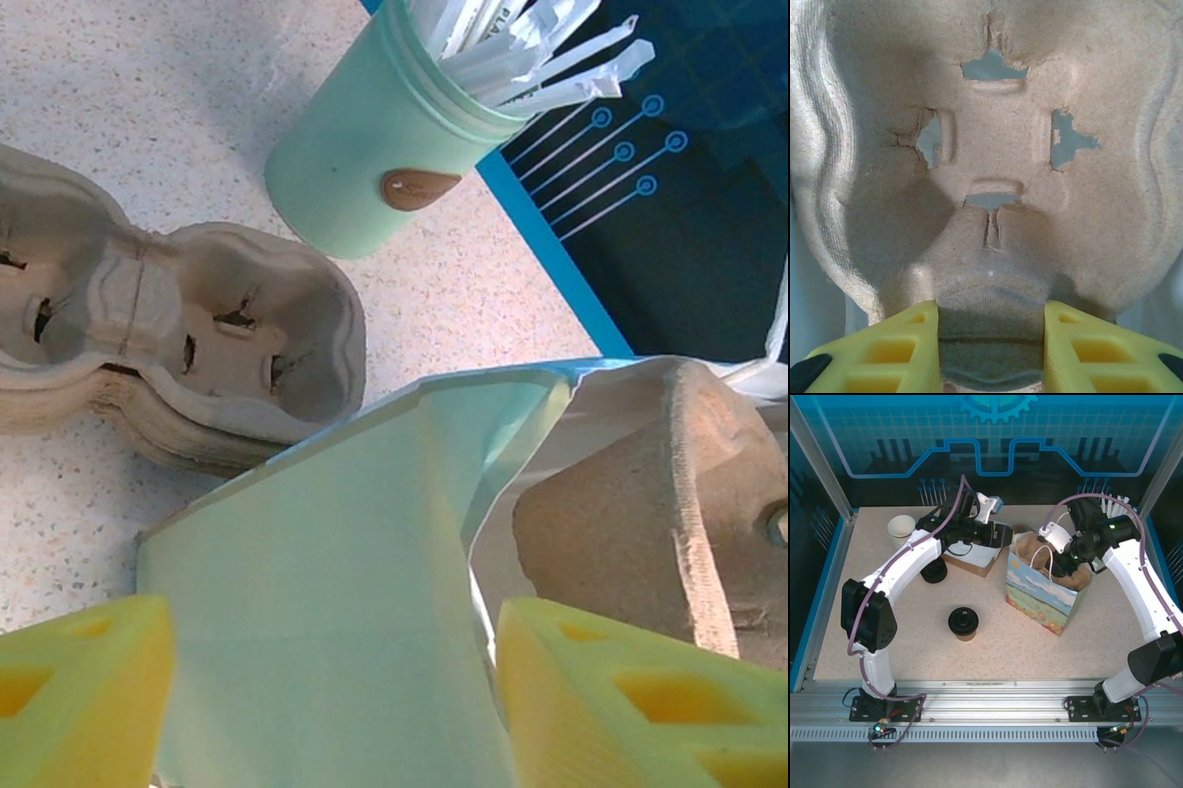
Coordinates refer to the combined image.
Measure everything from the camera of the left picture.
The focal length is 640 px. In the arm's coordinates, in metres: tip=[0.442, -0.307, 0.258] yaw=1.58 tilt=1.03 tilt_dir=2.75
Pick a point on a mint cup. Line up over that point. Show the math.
Mint cup: pixel (376, 146)
Going straight down, the gripper lands at: (36, 666)
Gap right in the picture ~ 0.116 m
Gap up in the picture ~ 0.280 m
Picture right, in the arm's axes = (cos(yaw), sin(yaw)) = (cos(1.58), sin(1.58)) = (-0.009, 1.000)
Picture up, in the arm's axes = (-sin(yaw), cos(yaw)) = (-1.000, -0.009)
Move = gap right * picture right + gap up * picture up = 0.116 * (-0.009, 1.000) + 0.280 * (-1.000, -0.009) = (-0.281, 0.113) m
Goal = tip + move = (0.442, -0.307) + (-0.281, 0.113) = (0.161, -0.194) m
Distance to move = sqrt((-0.281)**2 + 0.113**2) = 0.303 m
Lined up before moving (within 0.02 m)? 0.303 >= 0.02, so no
